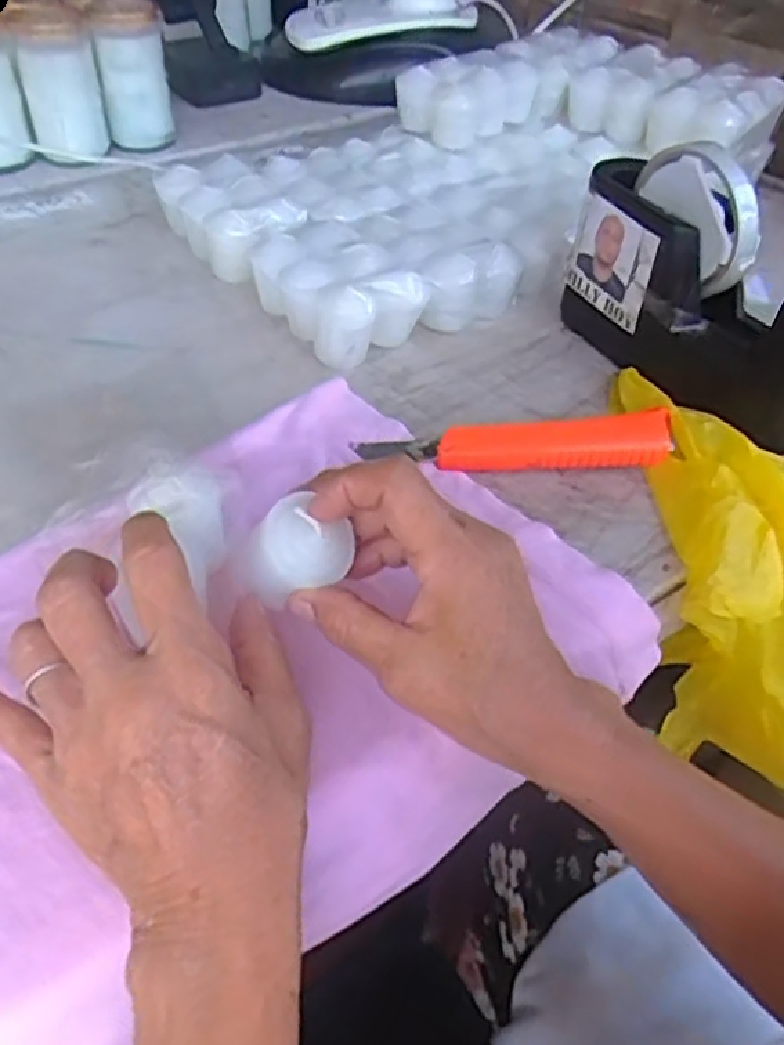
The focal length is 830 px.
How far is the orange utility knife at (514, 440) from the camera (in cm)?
44.0
